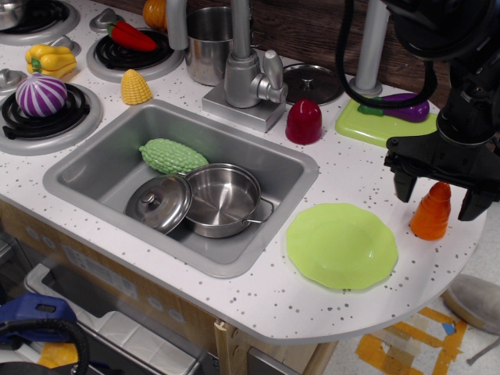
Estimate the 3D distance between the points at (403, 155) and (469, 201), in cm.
6.6
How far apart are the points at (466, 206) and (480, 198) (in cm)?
2.3
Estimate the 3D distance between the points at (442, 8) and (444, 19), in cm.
0.7
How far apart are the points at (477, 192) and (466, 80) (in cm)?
10.4
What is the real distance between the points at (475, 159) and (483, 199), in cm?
3.3
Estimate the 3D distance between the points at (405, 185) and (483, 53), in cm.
16.8
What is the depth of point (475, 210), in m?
0.393
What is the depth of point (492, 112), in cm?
29.9
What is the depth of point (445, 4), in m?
0.204
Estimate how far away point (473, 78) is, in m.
0.259
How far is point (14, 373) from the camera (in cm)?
26.0
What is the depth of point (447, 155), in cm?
35.9
